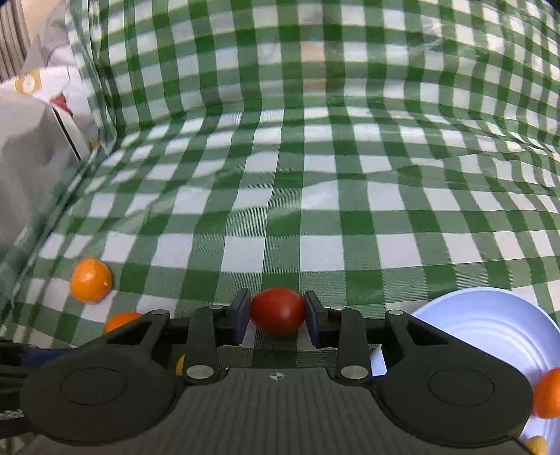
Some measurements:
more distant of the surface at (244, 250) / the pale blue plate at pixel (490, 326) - The surface at (244, 250).
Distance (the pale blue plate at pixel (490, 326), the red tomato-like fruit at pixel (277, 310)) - 154 millimeters.
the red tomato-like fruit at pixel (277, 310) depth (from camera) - 130 millimeters.
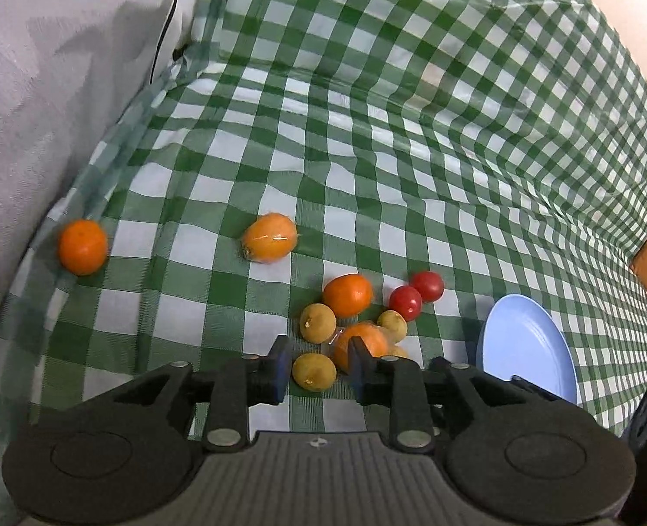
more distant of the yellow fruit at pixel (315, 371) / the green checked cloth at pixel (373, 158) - The green checked cloth.
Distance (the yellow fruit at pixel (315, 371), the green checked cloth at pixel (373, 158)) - 276 millimeters.
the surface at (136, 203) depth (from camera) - 225 millimeters.
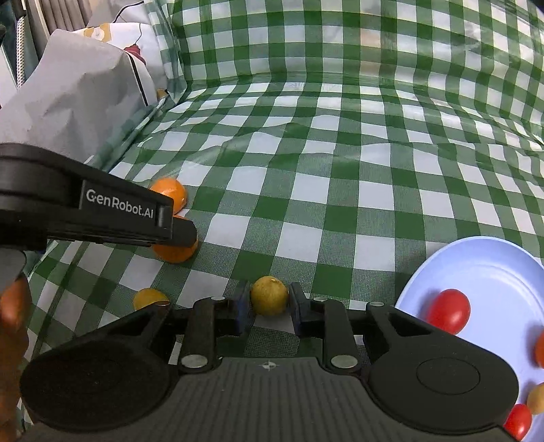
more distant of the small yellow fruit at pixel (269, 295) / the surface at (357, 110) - The surface at (357, 110).
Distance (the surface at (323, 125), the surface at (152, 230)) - 259 millimeters.
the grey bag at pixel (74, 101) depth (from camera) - 233 millimeters.
